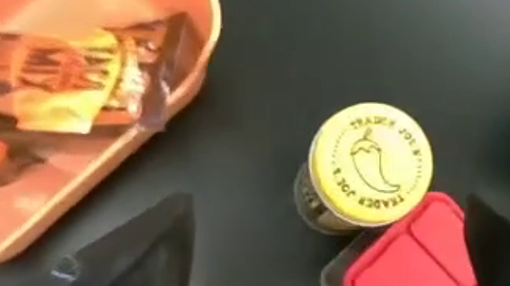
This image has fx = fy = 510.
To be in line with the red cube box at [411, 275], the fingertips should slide 4 centimetres to the right.
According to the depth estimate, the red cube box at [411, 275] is 22 centimetres from the camera.
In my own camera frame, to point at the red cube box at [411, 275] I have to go down.
